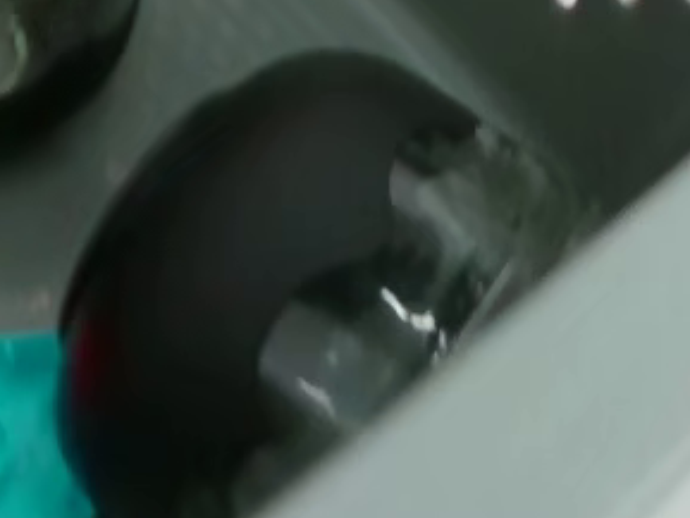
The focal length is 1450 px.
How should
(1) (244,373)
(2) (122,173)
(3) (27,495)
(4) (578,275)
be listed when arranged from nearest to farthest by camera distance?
(4) (578,275), (1) (244,373), (3) (27,495), (2) (122,173)

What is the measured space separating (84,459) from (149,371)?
19 mm

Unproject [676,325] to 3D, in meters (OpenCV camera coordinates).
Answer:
(0.016, 0.003, 0.068)

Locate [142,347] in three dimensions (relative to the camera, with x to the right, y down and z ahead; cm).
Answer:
(-2.4, 1.0, 17.2)

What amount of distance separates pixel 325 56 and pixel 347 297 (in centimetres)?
3.7

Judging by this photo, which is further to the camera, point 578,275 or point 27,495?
point 27,495

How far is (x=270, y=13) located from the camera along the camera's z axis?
286 millimetres

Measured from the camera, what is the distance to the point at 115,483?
0.594ft

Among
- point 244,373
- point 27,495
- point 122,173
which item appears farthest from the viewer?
point 122,173

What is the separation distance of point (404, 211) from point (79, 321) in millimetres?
43

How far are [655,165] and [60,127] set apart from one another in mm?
106

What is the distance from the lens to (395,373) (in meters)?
0.18

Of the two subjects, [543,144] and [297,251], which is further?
[543,144]

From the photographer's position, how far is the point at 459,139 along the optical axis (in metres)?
0.19

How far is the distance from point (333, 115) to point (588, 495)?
0.12m

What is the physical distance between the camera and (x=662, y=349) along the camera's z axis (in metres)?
0.07

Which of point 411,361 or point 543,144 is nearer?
point 411,361

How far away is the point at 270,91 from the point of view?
0.600ft

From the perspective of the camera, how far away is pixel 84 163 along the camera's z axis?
254 mm

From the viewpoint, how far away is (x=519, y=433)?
0.203 ft

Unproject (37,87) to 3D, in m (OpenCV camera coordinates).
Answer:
(-0.048, -0.027, 0.230)

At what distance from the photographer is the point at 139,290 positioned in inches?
6.76
